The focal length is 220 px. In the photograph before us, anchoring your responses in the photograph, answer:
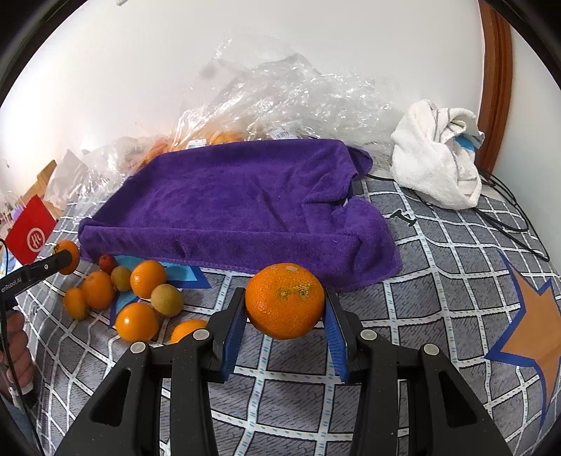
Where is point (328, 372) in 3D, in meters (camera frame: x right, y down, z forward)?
(0.027, 0.081, 0.112)

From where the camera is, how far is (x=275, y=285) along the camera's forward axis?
10.4cm

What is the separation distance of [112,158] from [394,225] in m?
0.531

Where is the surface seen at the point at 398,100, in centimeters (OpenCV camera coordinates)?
(23.4, -28.3, 33.1)

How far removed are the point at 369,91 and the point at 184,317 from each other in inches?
16.34

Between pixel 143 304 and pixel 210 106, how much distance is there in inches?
15.86

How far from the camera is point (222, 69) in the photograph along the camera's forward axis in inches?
12.91

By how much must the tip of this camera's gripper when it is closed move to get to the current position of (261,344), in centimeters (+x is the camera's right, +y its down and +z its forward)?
(-1.6, 3.4, 0.2)

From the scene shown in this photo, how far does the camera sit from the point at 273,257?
0.528 ft

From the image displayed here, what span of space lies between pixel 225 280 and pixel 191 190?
0.171 metres

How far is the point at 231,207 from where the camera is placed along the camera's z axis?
24.2 centimetres

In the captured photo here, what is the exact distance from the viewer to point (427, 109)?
0.705ft

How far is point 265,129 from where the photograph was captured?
1.117ft

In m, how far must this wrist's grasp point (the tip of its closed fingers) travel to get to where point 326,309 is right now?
0.032

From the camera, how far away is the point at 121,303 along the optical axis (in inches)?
6.28

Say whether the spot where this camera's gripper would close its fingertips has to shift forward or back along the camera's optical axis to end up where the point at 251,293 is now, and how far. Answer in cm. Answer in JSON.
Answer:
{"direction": "back", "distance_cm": 2.4}

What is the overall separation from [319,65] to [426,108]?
223 mm

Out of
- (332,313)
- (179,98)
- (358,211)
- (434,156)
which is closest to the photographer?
(332,313)

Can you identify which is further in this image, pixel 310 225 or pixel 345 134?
pixel 345 134

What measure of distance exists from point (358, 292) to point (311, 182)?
0.150m

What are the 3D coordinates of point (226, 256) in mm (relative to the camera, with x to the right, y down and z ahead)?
(-47, 14, 171)

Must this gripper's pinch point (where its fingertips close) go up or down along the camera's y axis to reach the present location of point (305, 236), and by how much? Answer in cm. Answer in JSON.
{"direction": "up", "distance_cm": 3.8}

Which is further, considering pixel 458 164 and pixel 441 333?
pixel 458 164

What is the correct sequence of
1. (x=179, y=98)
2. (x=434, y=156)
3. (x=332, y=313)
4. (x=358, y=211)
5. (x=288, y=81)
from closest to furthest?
(x=332, y=313) → (x=358, y=211) → (x=434, y=156) → (x=288, y=81) → (x=179, y=98)

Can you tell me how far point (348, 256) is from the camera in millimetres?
144

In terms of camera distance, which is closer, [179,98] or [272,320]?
[272,320]

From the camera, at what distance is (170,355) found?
0.066m
